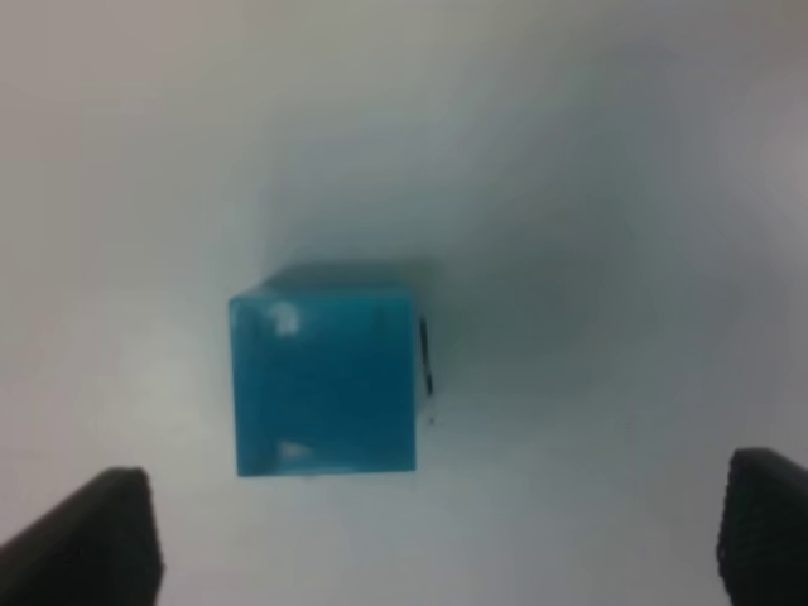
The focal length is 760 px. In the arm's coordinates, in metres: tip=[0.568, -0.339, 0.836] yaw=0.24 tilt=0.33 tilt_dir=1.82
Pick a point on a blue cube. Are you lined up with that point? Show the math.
Blue cube: at (325, 385)
Where the gripper would land: (423, 438)
Gap right in the image: about -0.021 m
Gap up in the image: about 0.011 m
Image right, in the arm's axes = (cos(yaw), sin(yaw)) = (cos(0.24), sin(0.24)) = (0.971, 0.238)
Image up, in the arm's axes = (-sin(yaw), cos(yaw)) = (-0.238, 0.971)
Move = gap right * image right + gap up * image up = -0.021 * (0.971, 0.238) + 0.011 * (-0.238, 0.971) = (-0.023, 0.006) m
Goal = tip + move = (0.568, -0.339) + (-0.023, 0.006) = (0.545, -0.333) m
Length of the move = sqrt((-0.023)^2 + 0.006^2) = 0.024 m
Lined up (within 0.02 m)? 0.024 >= 0.02, so no
